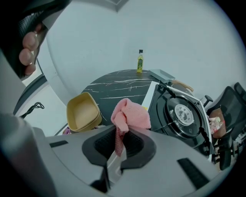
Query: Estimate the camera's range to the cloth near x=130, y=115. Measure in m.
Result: About 0.099 metres from the camera.
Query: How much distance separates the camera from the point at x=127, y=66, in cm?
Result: Maybe 90.7 centimetres.
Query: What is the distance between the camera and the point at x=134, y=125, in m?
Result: Depth: 0.097 metres.
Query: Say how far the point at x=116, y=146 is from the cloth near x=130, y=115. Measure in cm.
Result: About 6.6 centimetres, straight-line.
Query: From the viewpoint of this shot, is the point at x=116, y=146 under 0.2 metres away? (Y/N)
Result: Y.
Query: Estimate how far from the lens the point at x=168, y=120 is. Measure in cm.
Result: Around 10.3 centimetres.
